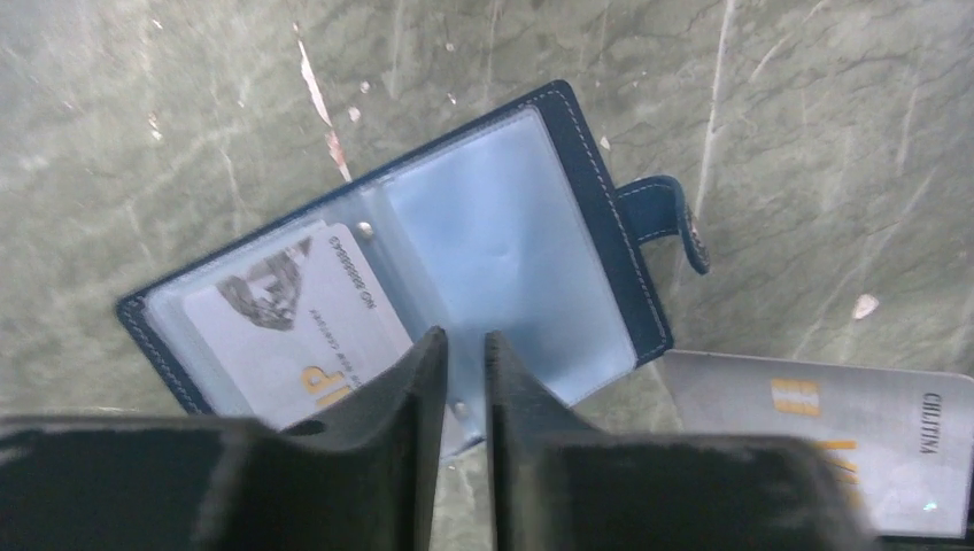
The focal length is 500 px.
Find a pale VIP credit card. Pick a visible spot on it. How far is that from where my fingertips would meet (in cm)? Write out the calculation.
Where the fingertips would meet: pixel (465, 337), depth: about 14.9 cm
Pale VIP credit card: pixel (295, 320), depth: about 15.3 cm
Ahead = object depth - fingertip depth = 15.3 - 14.9 = 0.4 cm
Right of the fingertips: about -5.3 cm
Down from the fingertips: about -0.4 cm
Straight-line distance = sqrt(ahead^2 + right^2 + down^2) = sqrt(0.4^2 + (-5.3)^2 + (-0.4)^2) = 5.3 cm
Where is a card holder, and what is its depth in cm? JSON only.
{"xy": [488, 230], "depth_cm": 15.4}
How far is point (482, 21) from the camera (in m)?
0.15
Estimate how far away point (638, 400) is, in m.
0.19
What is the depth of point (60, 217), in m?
0.15
